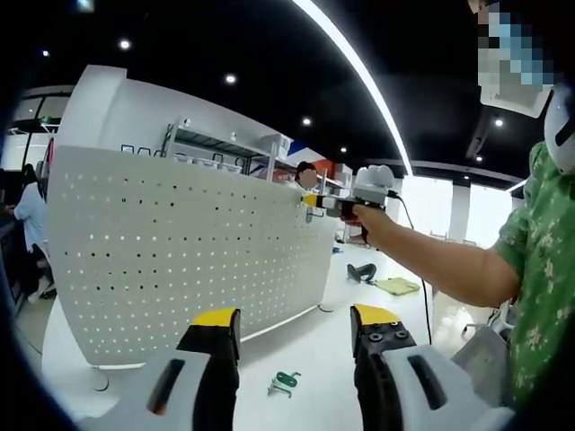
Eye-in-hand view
Operator: Depth to the surface at (340,259), please.
Robot: 52.7 in
Operator: In this picture, how far from the camera is the surface at (145,149)?
Robot: 70.3 in
Operator: What's the z-distance of the surface at (220,238) from the camera?
Robot: 12.2 in
Operator: Give me the direct distance from the surface at (239,130) to the surface at (220,238).
Robot: 122.2 in
